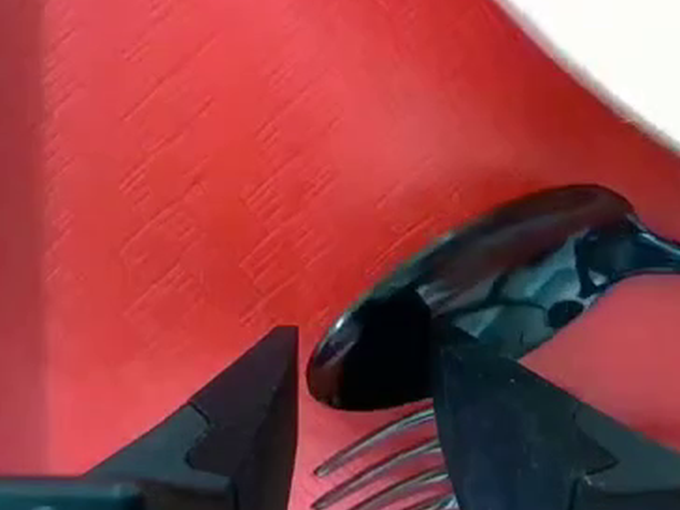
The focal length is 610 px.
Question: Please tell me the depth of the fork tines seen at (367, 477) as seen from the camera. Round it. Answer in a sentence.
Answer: The camera is separated from the fork tines seen at (367, 477) by 12 centimetres.

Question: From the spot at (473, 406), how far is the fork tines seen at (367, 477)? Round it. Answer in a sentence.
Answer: The distance of the spot at (473, 406) from the fork tines seen at (367, 477) is about 4 centimetres.

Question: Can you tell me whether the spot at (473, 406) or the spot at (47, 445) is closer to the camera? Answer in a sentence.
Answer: Looking at the spot at (473, 406) and the spot at (47, 445), the camera sits closer to the spot at (473, 406).

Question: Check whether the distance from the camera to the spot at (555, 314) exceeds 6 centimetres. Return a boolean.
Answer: true

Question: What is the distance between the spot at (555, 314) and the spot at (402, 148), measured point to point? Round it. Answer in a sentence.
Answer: The distance of the spot at (555, 314) from the spot at (402, 148) is about 4 centimetres.

